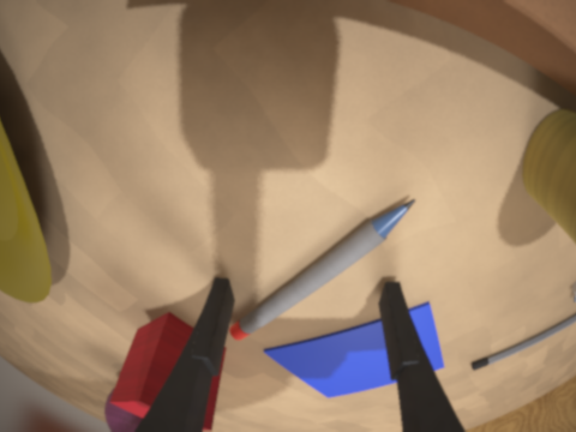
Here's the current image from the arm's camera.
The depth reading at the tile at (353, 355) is 0.15 m.
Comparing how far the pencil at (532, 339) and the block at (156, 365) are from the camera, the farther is the pencil.
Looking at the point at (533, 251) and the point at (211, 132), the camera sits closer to the point at (211, 132).
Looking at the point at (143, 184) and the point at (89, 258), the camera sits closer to the point at (143, 184).
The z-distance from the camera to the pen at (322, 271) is 0.10 m.
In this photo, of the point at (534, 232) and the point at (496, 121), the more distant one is the point at (534, 232).
